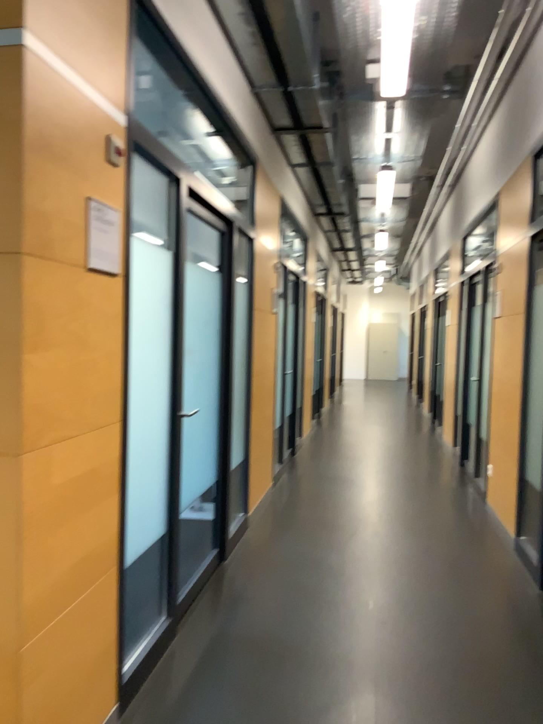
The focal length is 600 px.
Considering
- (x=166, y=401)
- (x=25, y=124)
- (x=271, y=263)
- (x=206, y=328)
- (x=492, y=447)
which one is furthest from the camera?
(x=271, y=263)

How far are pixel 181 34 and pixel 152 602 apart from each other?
110 inches

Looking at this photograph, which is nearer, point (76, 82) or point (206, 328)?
point (76, 82)

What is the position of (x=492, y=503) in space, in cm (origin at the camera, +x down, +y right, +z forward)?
(109, 167, 457)

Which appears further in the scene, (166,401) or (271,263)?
(271,263)

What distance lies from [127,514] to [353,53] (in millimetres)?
3186

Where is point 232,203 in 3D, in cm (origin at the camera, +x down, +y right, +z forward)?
(-105, -27, 403)

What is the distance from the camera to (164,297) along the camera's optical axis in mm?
2482

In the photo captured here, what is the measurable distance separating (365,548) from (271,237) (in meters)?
2.53

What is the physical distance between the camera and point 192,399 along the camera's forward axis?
3188mm

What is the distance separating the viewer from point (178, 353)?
2693mm

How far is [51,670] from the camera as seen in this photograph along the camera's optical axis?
1.68 metres

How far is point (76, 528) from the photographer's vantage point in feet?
5.89

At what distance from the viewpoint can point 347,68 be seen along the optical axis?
397 cm

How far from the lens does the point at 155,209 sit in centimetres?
244

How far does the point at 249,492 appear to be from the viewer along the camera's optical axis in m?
4.48

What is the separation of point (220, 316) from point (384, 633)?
74.4 inches

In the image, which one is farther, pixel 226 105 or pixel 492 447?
pixel 492 447

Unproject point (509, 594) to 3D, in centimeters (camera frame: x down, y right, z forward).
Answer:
(128, 129, 327)

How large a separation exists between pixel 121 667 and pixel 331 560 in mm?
1660

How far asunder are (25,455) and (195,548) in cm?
255

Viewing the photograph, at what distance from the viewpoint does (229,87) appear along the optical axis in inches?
139

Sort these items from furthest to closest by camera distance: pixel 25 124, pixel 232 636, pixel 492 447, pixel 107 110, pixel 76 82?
pixel 492 447 → pixel 232 636 → pixel 107 110 → pixel 76 82 → pixel 25 124
